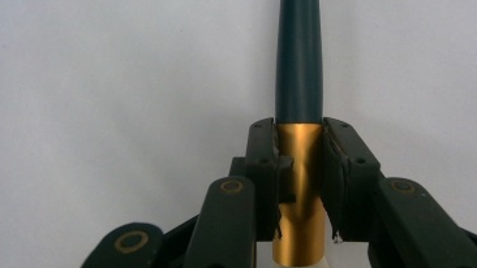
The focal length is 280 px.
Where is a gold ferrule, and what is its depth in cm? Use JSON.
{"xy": [297, 249], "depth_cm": 9.2}
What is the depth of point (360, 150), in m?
0.081
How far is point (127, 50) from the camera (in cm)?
13.4
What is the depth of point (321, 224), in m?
0.094
